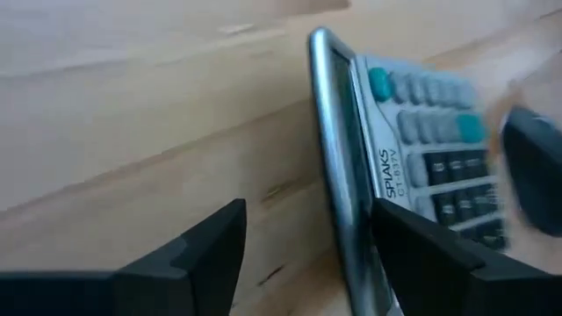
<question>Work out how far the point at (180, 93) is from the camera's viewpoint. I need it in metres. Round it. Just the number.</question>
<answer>0.12</answer>
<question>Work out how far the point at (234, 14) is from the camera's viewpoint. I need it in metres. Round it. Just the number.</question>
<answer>0.14</answer>
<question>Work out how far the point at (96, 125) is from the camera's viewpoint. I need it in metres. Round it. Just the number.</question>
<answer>0.10</answer>
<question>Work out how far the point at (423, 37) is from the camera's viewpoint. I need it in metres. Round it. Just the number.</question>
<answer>0.22</answer>
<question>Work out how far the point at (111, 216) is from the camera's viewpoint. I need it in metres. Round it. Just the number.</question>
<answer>0.10</answer>
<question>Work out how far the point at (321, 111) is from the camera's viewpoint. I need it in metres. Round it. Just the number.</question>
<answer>0.10</answer>
